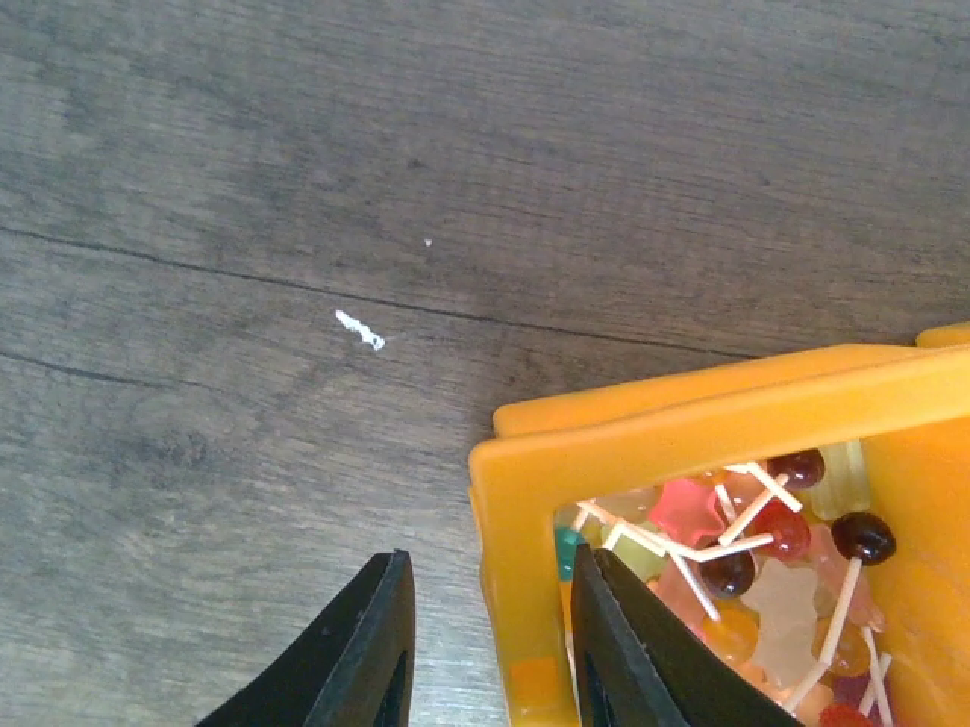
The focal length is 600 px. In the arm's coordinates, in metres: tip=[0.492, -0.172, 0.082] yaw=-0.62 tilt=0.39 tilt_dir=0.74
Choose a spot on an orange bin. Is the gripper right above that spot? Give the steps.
Orange bin: at (581, 446)
Going straight down, the gripper lands at: (495, 584)
Offset right in the picture ≈ 0.014 m
Offset up in the picture ≈ 0.023 m
Picture right, in the arm's axes = (cos(yaw), sin(yaw)) = (cos(-0.62), sin(-0.62)) = (0.814, -0.581)
Picture up, in the arm's axes = (-sin(yaw), cos(yaw)) = (0.581, 0.814)
Move = offset right × picture right + offset up × picture up = 0.014 × (0.814, -0.581) + 0.023 × (0.581, 0.814) = (0.025, 0.011) m
Target = tip + move = (0.492, -0.172) + (0.025, 0.011) = (0.517, -0.161) m
Length of the move = √(0.025² + 0.011²) = 0.027 m
Lined up (within 0.02 m)? 0.027 ≥ 0.02, so no
